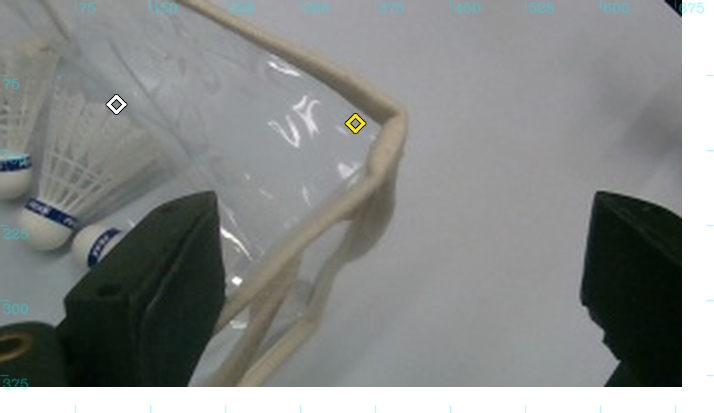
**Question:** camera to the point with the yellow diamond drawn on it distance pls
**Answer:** Approximately 38.5 cm

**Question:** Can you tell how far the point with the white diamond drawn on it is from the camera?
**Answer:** Approximately 32.8 cm

